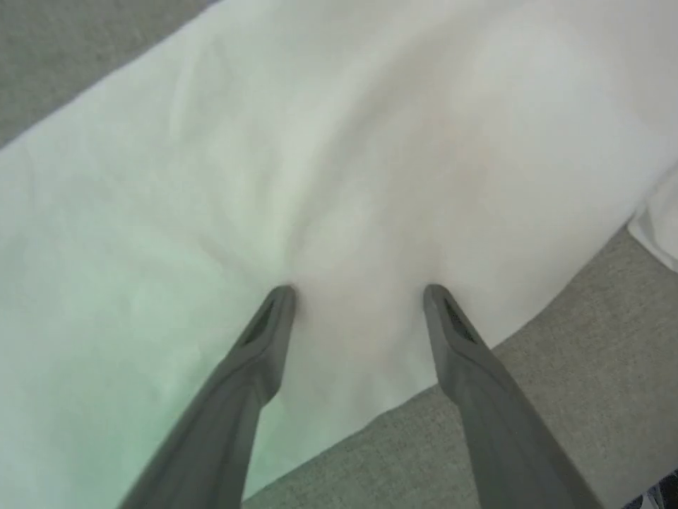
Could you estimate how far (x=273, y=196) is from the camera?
4.01 inches

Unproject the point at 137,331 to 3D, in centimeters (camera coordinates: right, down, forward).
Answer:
(-5.9, 2.2, 10.6)

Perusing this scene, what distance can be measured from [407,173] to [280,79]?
0.149ft

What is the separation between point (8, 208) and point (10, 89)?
3.5 centimetres

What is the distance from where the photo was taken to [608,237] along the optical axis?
10.1 centimetres

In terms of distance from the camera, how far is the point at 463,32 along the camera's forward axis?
98 mm

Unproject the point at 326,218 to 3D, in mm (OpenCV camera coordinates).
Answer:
(-4, -10, 103)

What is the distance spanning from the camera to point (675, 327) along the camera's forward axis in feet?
0.355

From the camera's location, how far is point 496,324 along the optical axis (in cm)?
10.8

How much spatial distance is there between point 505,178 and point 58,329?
0.457 feet

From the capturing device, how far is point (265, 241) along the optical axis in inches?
4.10

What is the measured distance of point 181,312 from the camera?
0.106 metres

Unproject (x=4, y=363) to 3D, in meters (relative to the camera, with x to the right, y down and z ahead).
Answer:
(-0.098, 0.032, 0.106)

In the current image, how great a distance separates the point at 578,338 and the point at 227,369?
110 mm

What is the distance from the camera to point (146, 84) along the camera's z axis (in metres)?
0.100

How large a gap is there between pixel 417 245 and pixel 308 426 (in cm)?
6.7

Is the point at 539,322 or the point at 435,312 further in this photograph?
the point at 539,322

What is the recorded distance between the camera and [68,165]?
0.102m

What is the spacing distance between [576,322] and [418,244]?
62mm
